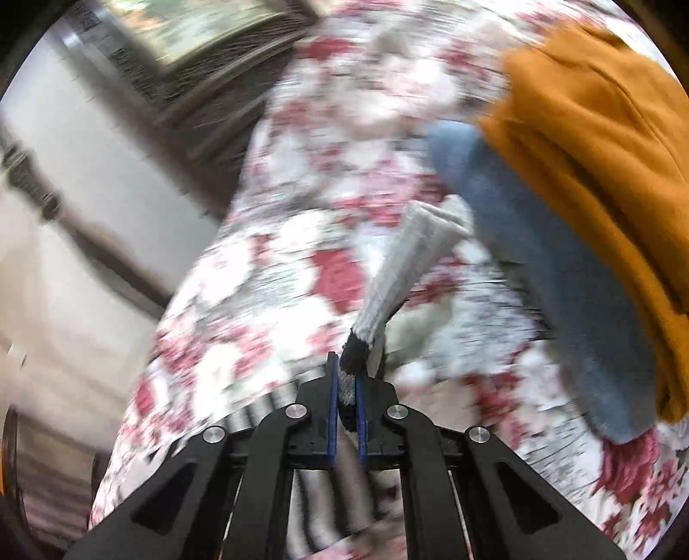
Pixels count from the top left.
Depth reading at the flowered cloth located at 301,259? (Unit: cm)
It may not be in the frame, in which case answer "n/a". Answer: 29.7 cm
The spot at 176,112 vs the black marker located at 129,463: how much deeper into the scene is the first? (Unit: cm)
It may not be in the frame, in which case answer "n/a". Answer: n/a
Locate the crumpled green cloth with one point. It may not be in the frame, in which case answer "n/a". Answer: n/a
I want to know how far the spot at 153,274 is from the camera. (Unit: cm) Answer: 68.0 cm
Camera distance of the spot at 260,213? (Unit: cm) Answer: 37.9 cm
